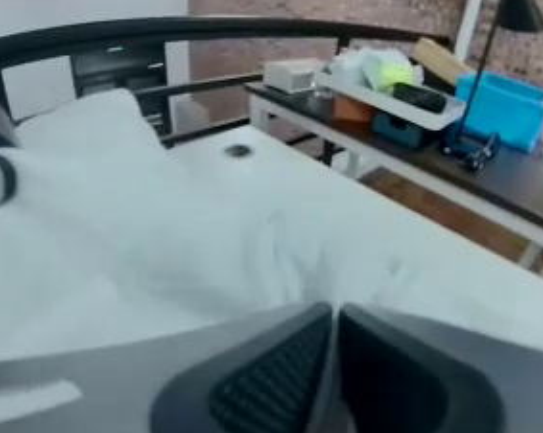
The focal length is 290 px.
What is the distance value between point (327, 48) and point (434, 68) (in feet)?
8.834

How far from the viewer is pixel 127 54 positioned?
17.192 feet

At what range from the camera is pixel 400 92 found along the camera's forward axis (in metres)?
0.601

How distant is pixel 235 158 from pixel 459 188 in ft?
1.546

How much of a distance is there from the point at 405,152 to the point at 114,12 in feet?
20.306

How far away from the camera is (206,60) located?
5406 mm

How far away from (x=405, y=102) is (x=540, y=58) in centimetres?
218.7

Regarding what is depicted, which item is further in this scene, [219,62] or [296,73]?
[219,62]

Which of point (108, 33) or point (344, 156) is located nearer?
point (108, 33)

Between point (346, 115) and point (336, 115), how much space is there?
2.8 cm

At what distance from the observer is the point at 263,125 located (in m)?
1.041

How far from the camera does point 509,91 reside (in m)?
0.816

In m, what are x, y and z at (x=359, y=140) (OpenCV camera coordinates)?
(0.218, -0.188, 0.679)

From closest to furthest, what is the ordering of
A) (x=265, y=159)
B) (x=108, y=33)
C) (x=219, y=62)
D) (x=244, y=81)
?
(x=265, y=159) → (x=108, y=33) → (x=244, y=81) → (x=219, y=62)

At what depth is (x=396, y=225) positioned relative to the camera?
0.391 metres

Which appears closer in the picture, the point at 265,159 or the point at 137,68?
the point at 265,159

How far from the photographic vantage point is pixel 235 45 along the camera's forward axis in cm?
449.0

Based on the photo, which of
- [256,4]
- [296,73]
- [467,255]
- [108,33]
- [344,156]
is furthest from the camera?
[256,4]

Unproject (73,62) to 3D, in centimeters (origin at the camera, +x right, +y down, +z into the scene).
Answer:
(-380.4, -263.3, 456.8)

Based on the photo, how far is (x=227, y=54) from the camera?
15.659 ft

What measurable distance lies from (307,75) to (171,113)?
646.5 cm

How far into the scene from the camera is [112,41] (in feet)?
2.275

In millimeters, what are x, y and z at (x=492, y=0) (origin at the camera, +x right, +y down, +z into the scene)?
(1769, -1760, 1511)
